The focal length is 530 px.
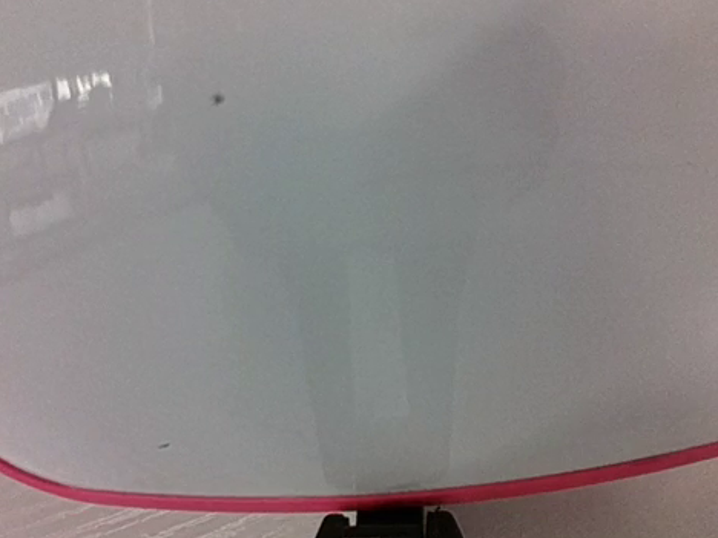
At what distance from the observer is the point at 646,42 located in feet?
0.315

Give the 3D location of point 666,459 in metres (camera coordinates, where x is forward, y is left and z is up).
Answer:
(0.105, -0.072, -0.045)

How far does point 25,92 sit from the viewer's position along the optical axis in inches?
4.23

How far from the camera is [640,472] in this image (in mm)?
106

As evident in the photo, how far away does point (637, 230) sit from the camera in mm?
99

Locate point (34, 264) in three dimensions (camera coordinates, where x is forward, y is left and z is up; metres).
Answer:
(0.112, 0.078, 0.001)

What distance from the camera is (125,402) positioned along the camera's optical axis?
113 mm

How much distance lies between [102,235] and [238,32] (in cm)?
5.3

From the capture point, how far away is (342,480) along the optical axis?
0.108 m

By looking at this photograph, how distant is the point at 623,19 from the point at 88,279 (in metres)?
0.133

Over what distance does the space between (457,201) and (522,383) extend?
40mm

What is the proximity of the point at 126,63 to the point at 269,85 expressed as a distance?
35 millimetres

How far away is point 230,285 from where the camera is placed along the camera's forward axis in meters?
0.108

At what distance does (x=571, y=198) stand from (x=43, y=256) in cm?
11.9

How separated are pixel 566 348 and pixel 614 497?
0.041 metres

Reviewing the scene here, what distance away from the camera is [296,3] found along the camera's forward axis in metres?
0.102

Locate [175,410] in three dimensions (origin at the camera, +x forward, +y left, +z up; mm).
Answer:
(112, 41, -32)

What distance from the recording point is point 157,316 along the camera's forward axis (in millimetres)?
110
